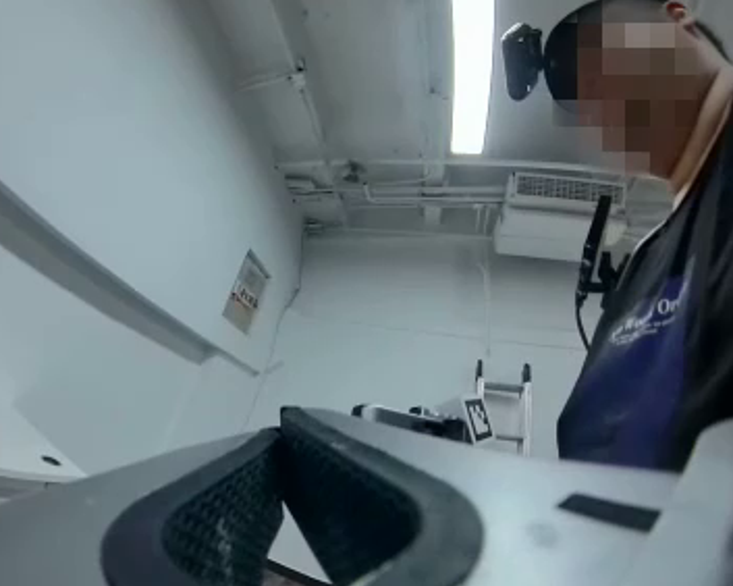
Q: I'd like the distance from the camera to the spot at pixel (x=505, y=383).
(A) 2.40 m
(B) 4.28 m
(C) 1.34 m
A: A
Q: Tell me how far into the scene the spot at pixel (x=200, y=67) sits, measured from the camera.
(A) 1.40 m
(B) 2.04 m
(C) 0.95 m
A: A
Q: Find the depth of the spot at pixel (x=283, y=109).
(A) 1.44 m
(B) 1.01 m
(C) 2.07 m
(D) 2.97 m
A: C
